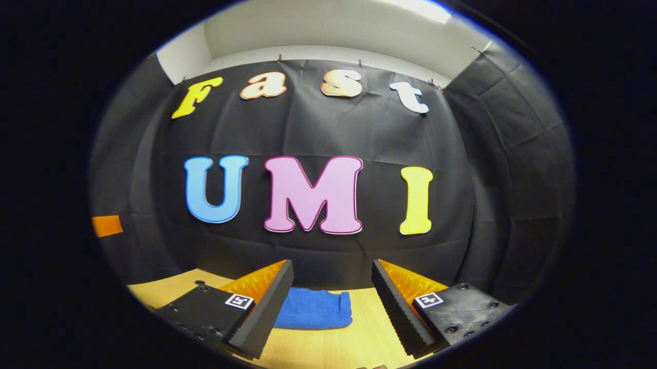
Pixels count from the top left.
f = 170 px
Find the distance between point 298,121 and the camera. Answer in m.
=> About 0.580 m from the camera.
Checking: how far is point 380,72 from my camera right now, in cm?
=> About 66.9 cm.
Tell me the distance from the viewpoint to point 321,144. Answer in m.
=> Its depth is about 0.577 m.
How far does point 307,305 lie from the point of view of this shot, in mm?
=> The depth is 432 mm.
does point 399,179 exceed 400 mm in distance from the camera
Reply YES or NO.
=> YES
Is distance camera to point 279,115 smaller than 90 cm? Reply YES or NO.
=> YES
